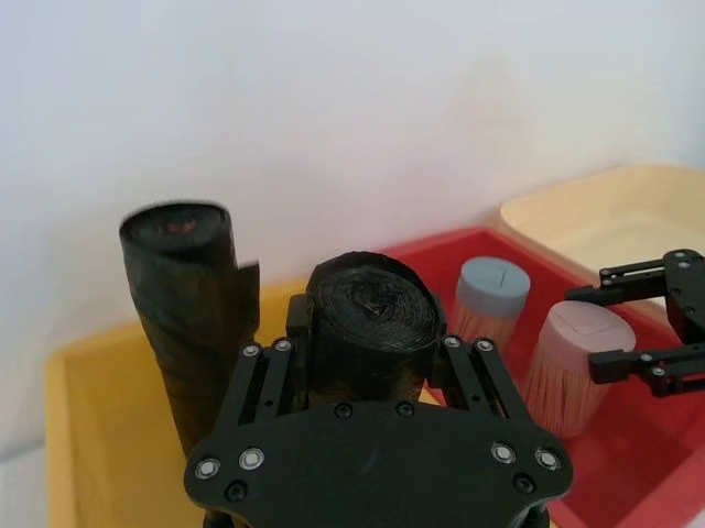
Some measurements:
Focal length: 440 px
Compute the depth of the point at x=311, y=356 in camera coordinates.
5.9 inches.
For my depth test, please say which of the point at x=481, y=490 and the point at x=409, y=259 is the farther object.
The point at x=409, y=259.
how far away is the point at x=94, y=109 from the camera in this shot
8.4 inches.
